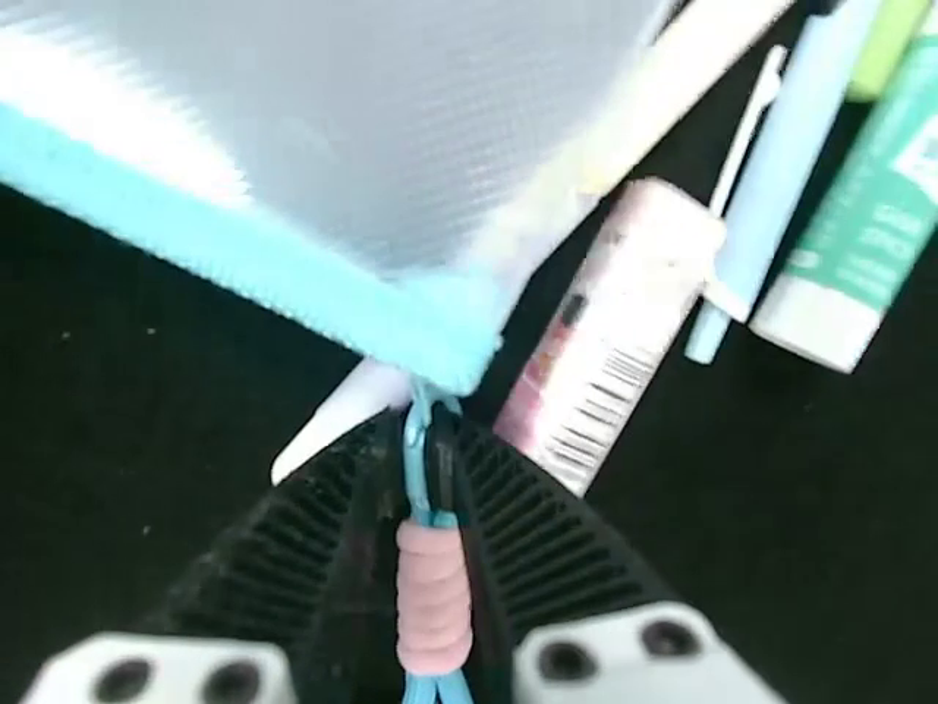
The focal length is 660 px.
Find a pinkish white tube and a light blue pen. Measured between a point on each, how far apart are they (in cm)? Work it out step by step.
Pinkish white tube: at (616, 332), depth ≈ 11.7 cm
Light blue pen: at (776, 178), depth ≈ 12.9 cm
Offset in the image plane ≈ 4.5 cm
Depth offset = 12.9 − 11.7 = 1.2 cm
Straight-line distance = √(offset in the image plane² + depth offset²) = √(4.5² + 1.2²) = 4.7 cm
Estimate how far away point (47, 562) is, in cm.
12.9
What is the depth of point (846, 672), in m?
0.163
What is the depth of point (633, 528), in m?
0.146
